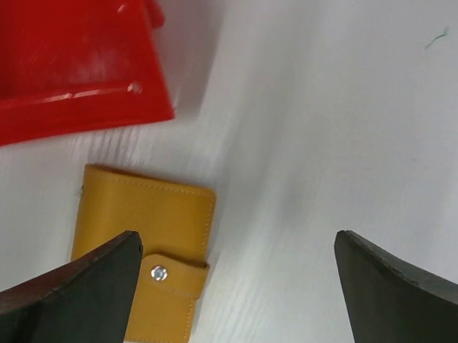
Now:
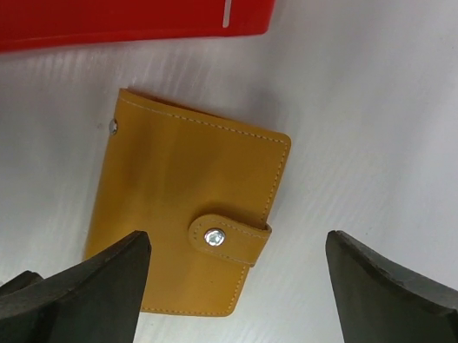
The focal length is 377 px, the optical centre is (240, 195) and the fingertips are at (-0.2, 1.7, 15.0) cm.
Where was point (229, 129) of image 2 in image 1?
[168, 189]
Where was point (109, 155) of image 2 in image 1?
[80, 213]
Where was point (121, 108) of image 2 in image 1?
[87, 178]
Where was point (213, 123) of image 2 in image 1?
[156, 185]
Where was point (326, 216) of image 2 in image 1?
[255, 256]
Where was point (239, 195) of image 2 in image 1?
[179, 239]
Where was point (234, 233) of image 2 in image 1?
[175, 270]
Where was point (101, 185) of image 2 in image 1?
[76, 235]
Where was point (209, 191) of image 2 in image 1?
[155, 236]
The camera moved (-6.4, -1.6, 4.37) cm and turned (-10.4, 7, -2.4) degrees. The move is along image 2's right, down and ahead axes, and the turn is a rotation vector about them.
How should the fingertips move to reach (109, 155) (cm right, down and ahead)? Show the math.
Match in image 1: (80, 213)
Lens distortion: small
With the camera's turn undone = (80, 213) rotated by (10.4, -7, 2.4) degrees = (21, 135)
Shift in x = 21 - 109 = -88 px
Pixels from centre = 21 - 240 = -219 px
Depth = (focal length × move right - pixels from centre × move ahead) / shift = (377 × (-6.4) - (-219) × 4.37) / (-88) = (-2412.8 - (-957.03)) / (-88) = -1455.77 / (-88) = 16.5 cm
Right of the camera = (x - centre x) × depth / focal length = (109 - 240) × 16.5 / 377 = -5.7 cm
Down from the camera = (y - centre y) × depth / focal length = (155 - 195) × 16.5 / 377 = -1.8 cm
From the fingertips = (right, down, depth) - fingertips = (-5.7, -1.8, 16.5) - (-0.2, 1.7, 15.0) = (-5.5, -3.5, 1.5) cm
Between the fingers? no
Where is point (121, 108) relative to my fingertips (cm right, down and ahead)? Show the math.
Match in image 1: (87, 178)
Lens distortion: small
With the camera's turn undone = (87, 178) rotated by (10.4, -7, 2.4) degrees = (27, 97)
Shift in x = 27 - 121 = -94 px
Pixels from centre = 27 - 240 = -213 px
Depth = (focal length × move right - pixels from centre × move ahead) / shift = (377 × (-6.4) - (-213) × 4.37) / (-94) = (-2412.8 - (-930.81)) / (-94) = -1481.99 / (-94) = 15.8 cm
Right of the camera = (x - centre x) × depth / focal length = (121 - 240) × 15.8 / 377 = -5.0 cm
Down from the camera = (y - centre y) × depth / focal length = (108 - 195) × 15.8 / 377 = -3.6 cm
From the fingertips = (right, down, depth) - fingertips = (-5.0, -3.6, 15.8) - (-0.2, 1.7, 15.0) = (-4.8, -5.3, 0.8) cm
Between the fingers? no
